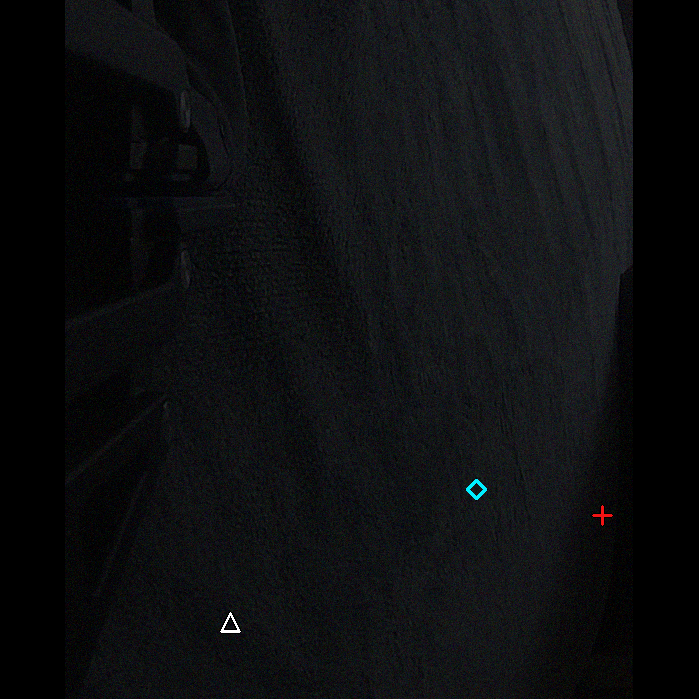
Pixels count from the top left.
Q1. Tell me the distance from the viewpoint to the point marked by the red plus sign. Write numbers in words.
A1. Six hundred seventy millimetres.

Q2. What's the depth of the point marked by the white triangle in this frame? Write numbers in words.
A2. Two hundred thirteen millimetres.

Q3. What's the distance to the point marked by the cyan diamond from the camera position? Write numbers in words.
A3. Three hundred ninety millimetres.

